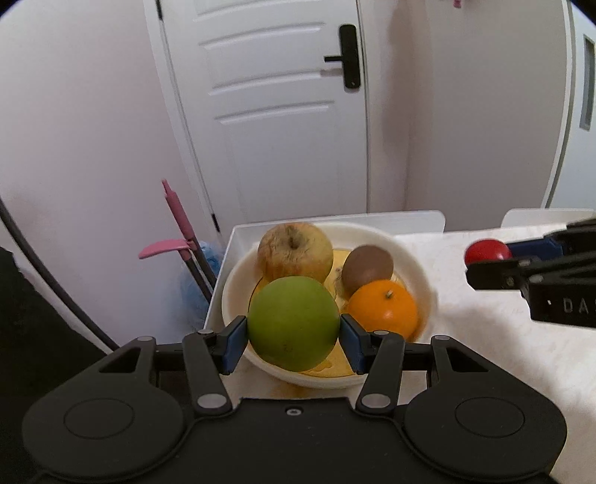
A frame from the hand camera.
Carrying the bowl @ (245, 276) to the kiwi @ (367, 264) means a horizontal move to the right in the frame.
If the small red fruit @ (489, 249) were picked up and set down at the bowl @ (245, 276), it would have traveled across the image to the left.
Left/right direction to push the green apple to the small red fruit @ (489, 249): right.
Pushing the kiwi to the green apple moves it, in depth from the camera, closer
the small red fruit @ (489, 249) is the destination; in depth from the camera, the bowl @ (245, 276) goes closer
